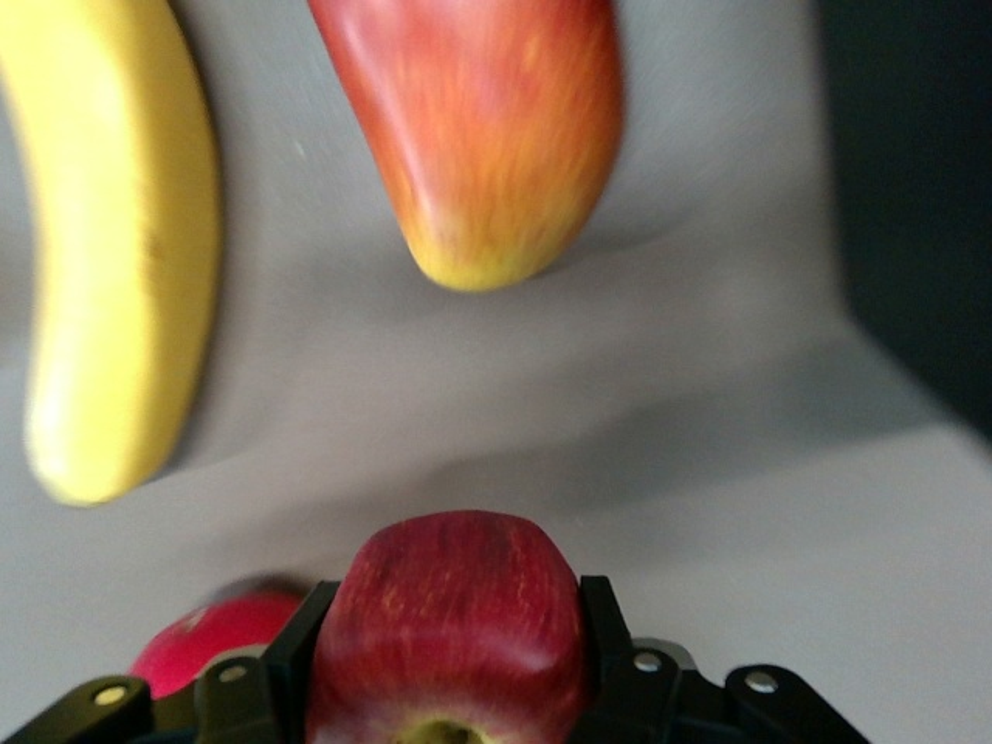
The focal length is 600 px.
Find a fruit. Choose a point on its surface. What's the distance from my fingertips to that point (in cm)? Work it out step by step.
Where the fingertips would meet: pixel (463, 605), depth ≈ 16.4 cm
Fruit: pixel (453, 636), depth ≈ 11.5 cm
Ahead = object depth - fingertip depth = 11.5 - 16.4 = -4.9 cm
Right of the fingertips ≈ 0.1 cm
Down from the fingertips ≈ -1.3 cm
Straight-line distance = sqrt(ahead^2 + right^2 + down^2) = sqrt((-4.9)^2 + 0.1^2 + (-1.3)^2) = 5.1 cm
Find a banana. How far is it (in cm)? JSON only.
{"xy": [98, 73], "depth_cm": 13.7}
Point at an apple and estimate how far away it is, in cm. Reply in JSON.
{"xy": [242, 623], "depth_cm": 20.4}
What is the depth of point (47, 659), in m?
0.26
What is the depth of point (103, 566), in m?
0.24
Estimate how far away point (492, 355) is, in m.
0.19
